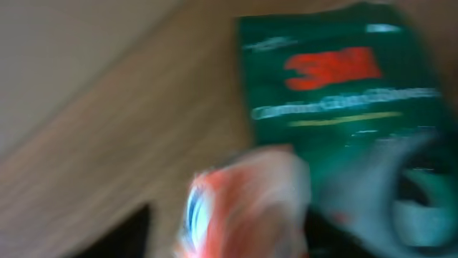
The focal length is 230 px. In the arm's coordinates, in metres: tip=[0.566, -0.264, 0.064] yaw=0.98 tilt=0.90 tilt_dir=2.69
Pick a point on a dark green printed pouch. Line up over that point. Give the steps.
Dark green printed pouch: pixel (346, 101)
Spot straight below the gripper: (245, 225)
Offset right in the image ≈ 0.076 m
Offset up in the image ≈ 0.079 m
Image right, in the arm's axes = (cos(yaw), sin(yaw)) = (cos(0.98), sin(0.98)) = (0.557, 0.830)
Image up, in the arm's axes = (-sin(yaw), cos(yaw)) = (-0.830, 0.557)
Move = offset right * image right + offset up * image up = 0.076 * (0.557, 0.830) + 0.079 * (-0.830, 0.557) = (-0.023, 0.107) m
Target = tip + move = (0.566, -0.264) + (-0.023, 0.107) = (0.543, -0.157) m
Distance to move = sqrt((-0.023)^2 + 0.107^2) = 0.109 m
Lined up before moving (within 0.02 m)? 0.109 >= 0.02, so no
